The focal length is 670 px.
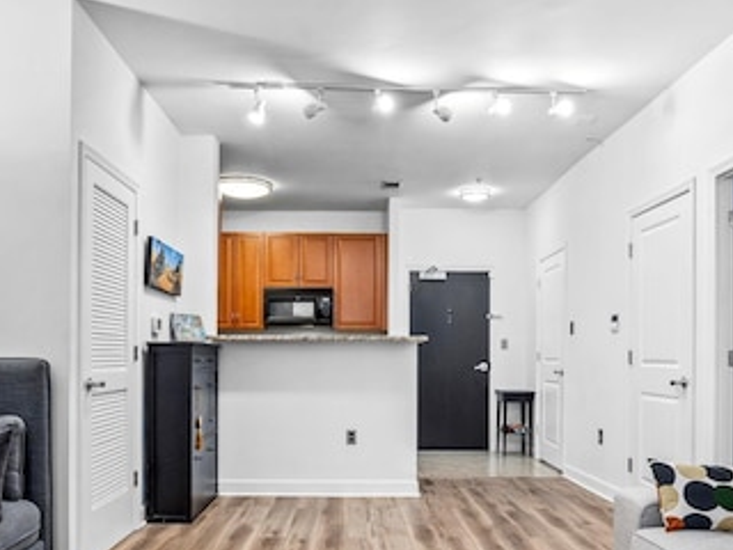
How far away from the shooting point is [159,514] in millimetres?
4020

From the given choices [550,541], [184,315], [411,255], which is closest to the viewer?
[550,541]

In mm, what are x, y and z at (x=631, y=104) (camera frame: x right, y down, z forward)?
(1717, -1079, 4508)

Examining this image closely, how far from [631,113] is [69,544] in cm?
426

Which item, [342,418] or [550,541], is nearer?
[550,541]

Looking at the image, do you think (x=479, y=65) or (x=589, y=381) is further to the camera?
(x=589, y=381)

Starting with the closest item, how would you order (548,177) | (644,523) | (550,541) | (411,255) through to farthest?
(644,523) → (550,541) → (548,177) → (411,255)

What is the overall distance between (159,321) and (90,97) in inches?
61.4

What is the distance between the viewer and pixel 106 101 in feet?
11.9

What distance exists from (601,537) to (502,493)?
1.33 meters

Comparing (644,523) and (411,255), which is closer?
(644,523)

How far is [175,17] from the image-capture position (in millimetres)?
3447

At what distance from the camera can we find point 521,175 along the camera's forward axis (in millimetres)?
6250

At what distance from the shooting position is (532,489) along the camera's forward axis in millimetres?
5127

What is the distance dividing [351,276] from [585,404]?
291cm

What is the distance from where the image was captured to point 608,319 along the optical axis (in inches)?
196

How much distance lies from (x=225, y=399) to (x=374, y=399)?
3.67ft

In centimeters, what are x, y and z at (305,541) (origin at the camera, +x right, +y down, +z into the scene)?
(-34, 149, 356)

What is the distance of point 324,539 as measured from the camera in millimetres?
3611

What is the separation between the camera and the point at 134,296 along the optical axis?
154 inches

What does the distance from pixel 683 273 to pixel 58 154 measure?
3.34 m

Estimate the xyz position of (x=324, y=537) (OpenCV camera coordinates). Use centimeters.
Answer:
(-24, 151, 366)

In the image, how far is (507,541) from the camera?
11.7 feet
